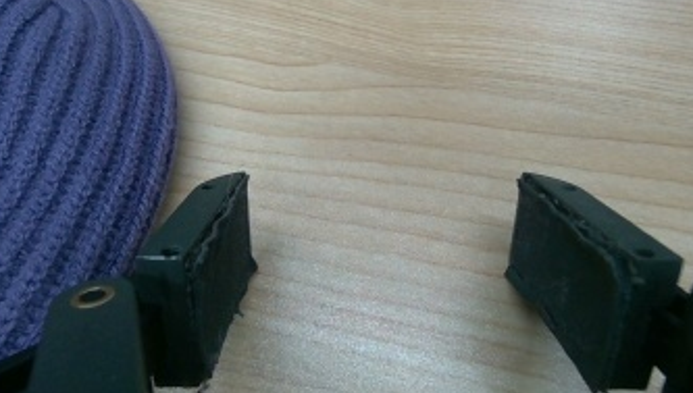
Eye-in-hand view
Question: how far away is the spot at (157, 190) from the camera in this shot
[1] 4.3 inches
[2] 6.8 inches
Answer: [1] 4.3 inches

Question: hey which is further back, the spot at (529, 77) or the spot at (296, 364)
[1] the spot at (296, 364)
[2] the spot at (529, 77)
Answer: [2] the spot at (529, 77)

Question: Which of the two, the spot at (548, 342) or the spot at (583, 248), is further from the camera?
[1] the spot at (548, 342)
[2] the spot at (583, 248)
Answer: [1] the spot at (548, 342)

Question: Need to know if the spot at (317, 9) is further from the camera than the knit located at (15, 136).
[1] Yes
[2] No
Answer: [1] Yes

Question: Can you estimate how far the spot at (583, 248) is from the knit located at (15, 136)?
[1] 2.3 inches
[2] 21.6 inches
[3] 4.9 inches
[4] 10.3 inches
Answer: [3] 4.9 inches

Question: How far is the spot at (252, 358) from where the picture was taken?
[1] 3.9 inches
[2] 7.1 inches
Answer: [1] 3.9 inches

